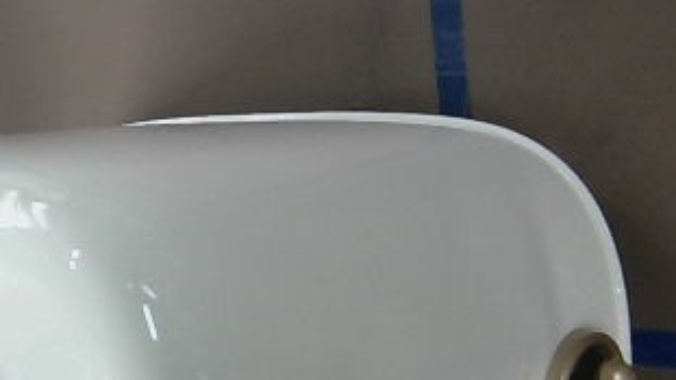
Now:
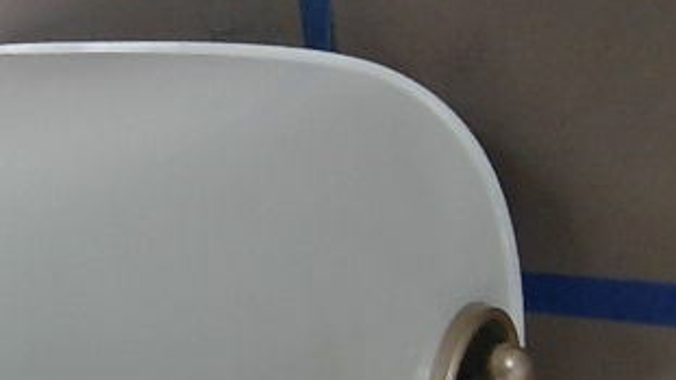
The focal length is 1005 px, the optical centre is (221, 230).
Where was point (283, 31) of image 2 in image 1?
[422, 107]
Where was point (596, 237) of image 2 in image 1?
out of view
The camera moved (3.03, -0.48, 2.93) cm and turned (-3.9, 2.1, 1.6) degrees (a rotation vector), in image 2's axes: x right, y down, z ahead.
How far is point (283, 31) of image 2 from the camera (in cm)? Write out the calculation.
Same point in image 1: (422, 107)
Lens distortion: small
With the camera's turn undone = (422, 107) rotated by (3.9, -2.1, -1.6) degrees = (381, 33)
Shift in x = 381 - 283 = 98 px
Pixels from centre = 381 - 221 = 160 px
Depth = (focal length * move right - pixels from centre * move ahead) / shift = (1005 * 3.03 - 160 * 2.93) / 98 = (3045.15 - 468.8) / 98 = 2576.35 / 98 = 26.3 cm
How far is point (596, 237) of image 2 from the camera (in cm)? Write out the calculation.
Same point in image 1: out of view, so can't triangulate
Depth ≈ 22.5 cm
